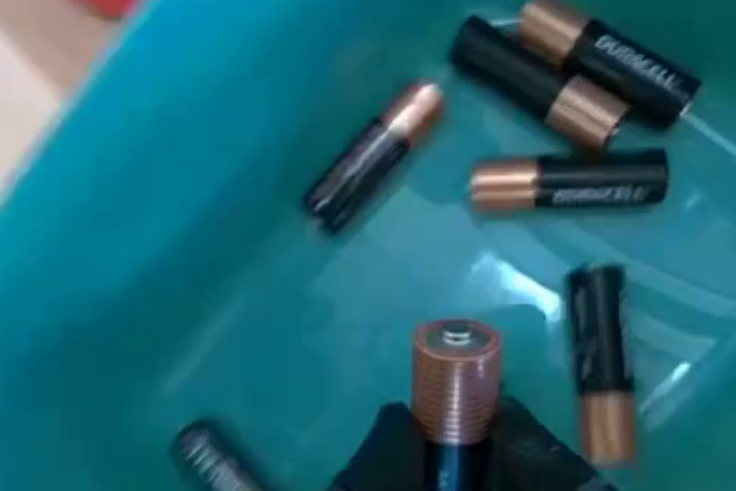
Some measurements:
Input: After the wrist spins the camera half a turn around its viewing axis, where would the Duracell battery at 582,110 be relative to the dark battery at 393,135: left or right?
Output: left
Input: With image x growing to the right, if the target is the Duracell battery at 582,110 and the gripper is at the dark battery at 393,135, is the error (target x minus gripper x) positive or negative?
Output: positive
